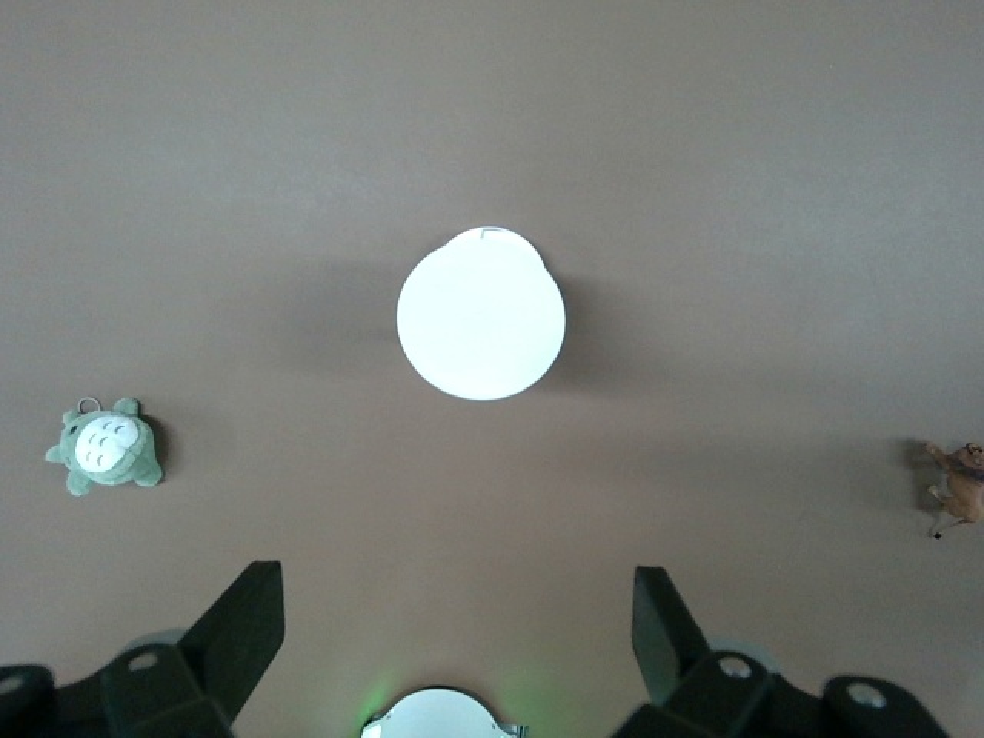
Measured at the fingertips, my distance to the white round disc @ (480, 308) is 0.27 m.
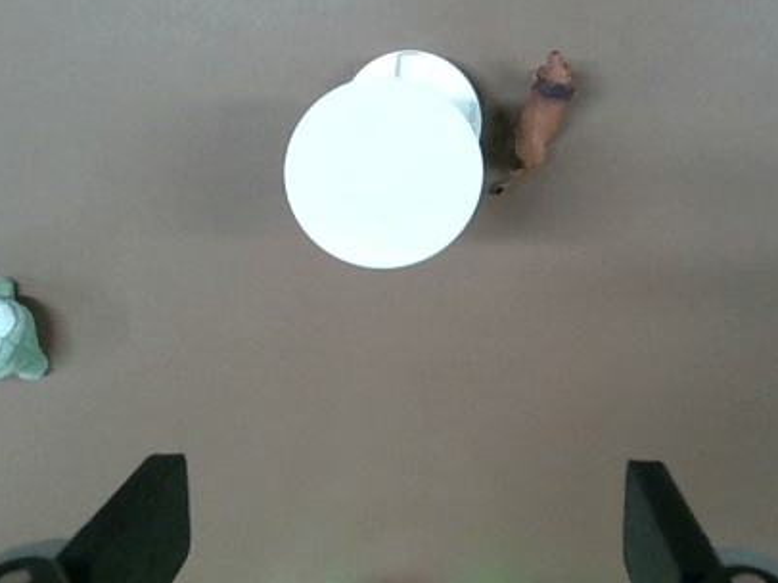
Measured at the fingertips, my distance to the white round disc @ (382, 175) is 0.29 m.
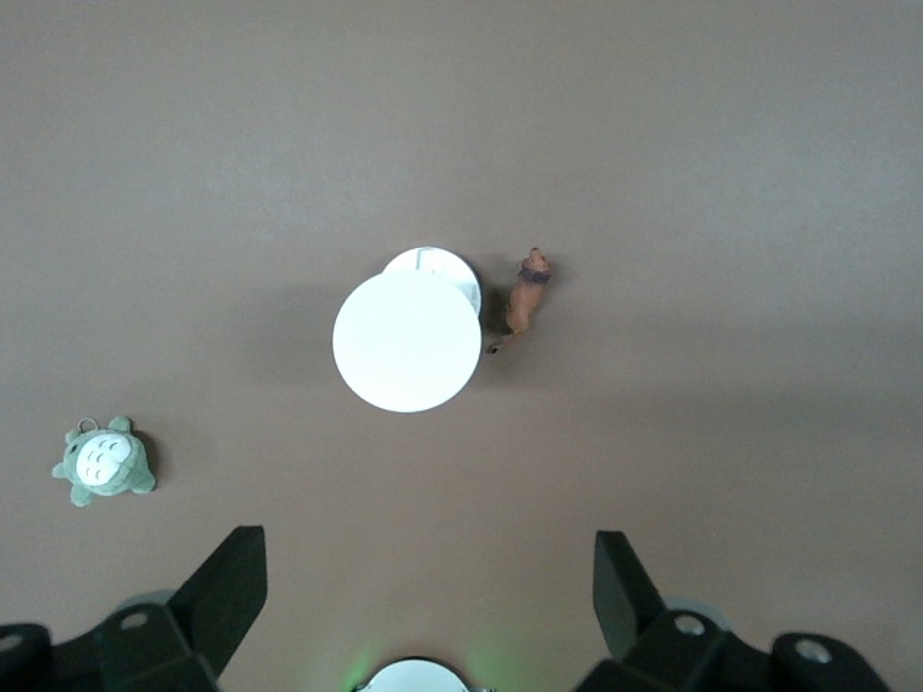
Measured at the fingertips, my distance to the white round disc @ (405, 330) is 0.29 m.
